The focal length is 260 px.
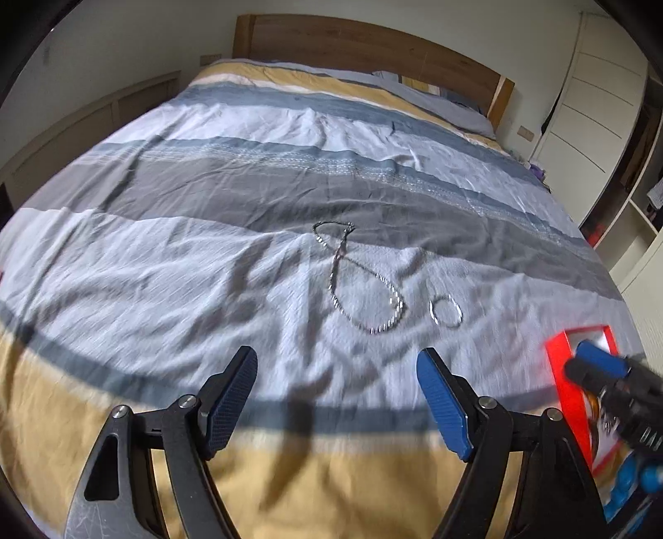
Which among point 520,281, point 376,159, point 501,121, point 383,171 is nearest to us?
point 520,281

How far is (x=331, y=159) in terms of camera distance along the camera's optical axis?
41.7cm

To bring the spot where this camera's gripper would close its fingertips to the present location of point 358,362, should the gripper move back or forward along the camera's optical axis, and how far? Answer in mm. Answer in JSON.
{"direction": "forward", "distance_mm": 63}

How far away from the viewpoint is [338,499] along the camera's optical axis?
0.12 m

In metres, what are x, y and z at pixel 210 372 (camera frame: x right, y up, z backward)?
(-0.090, -0.064, -0.158)

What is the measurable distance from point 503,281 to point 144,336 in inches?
16.35

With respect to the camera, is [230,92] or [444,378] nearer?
[444,378]

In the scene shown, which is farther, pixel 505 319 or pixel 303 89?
pixel 303 89

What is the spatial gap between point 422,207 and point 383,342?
9.96 inches

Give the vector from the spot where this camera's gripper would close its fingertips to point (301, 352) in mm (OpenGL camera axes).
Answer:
(-27, -19, -58)

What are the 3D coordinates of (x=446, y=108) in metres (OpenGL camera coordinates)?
(0.622, 0.985, -1.103)

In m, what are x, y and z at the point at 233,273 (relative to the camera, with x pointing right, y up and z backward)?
(-0.094, 0.008, -0.218)

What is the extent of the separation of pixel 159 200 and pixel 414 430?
38.1cm

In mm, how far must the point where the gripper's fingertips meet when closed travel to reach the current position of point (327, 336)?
73

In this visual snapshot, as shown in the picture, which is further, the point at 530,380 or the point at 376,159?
the point at 376,159

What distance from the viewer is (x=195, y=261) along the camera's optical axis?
0.22 metres

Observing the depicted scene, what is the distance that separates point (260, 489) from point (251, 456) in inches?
0.94

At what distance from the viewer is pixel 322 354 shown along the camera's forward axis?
19.2cm

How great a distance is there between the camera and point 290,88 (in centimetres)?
85.6

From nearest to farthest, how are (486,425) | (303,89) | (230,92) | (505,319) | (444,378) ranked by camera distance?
(486,425)
(444,378)
(505,319)
(230,92)
(303,89)

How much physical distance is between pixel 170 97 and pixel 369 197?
5.740 ft

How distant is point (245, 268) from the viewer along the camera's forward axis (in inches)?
8.86

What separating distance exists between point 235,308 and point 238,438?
0.10m

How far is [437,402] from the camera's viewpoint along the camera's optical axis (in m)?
0.08

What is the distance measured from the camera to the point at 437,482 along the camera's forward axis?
13.6 cm

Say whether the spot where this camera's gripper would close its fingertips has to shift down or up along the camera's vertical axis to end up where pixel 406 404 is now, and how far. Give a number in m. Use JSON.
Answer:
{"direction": "down", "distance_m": 0.060}

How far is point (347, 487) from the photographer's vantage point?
13.0cm
